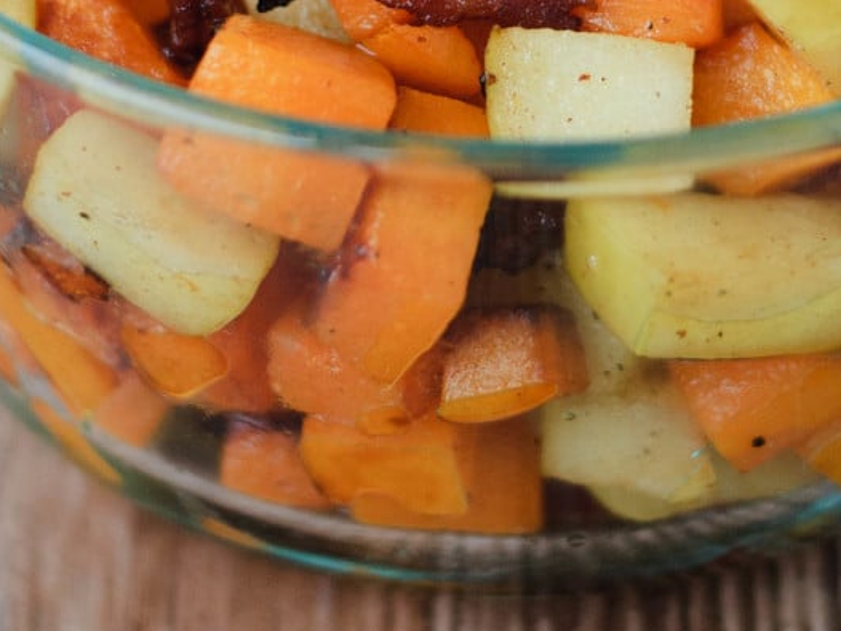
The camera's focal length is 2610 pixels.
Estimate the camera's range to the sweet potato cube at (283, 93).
281 mm

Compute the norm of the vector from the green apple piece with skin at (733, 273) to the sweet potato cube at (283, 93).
52 mm

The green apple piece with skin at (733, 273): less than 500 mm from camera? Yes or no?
Yes

